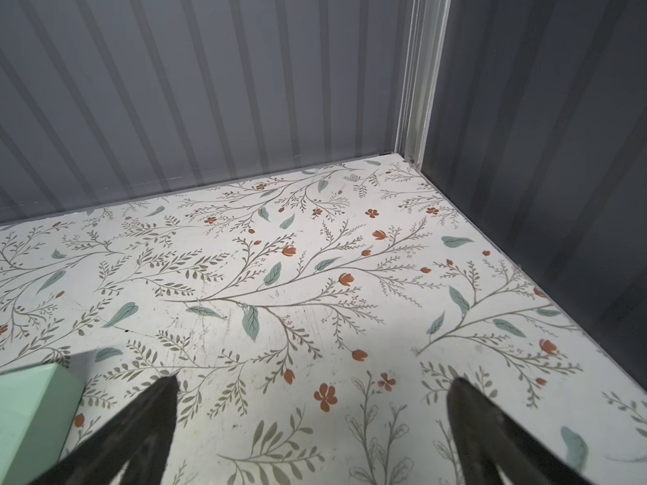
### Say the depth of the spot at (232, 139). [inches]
Roughly 16.5 inches

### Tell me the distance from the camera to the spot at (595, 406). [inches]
Roughly 7.4 inches

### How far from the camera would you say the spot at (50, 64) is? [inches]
Roughly 12.1 inches

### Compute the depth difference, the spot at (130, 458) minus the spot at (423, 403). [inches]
Roughly -4.8 inches

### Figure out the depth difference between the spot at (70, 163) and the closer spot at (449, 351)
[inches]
Roughly 6.1 inches

